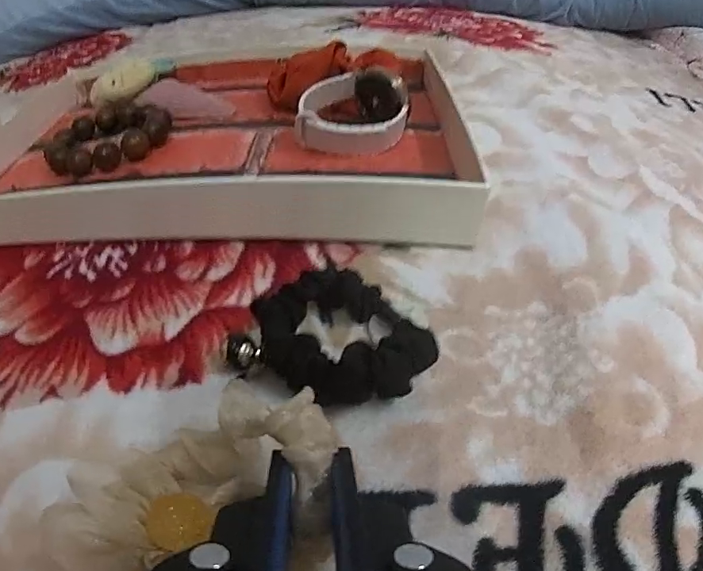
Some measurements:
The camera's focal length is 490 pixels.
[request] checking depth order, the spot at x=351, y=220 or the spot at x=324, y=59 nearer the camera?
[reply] spot at x=351, y=220
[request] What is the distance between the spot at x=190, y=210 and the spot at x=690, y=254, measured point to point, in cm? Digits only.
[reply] 25.9
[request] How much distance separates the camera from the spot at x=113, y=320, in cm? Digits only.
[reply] 19.1
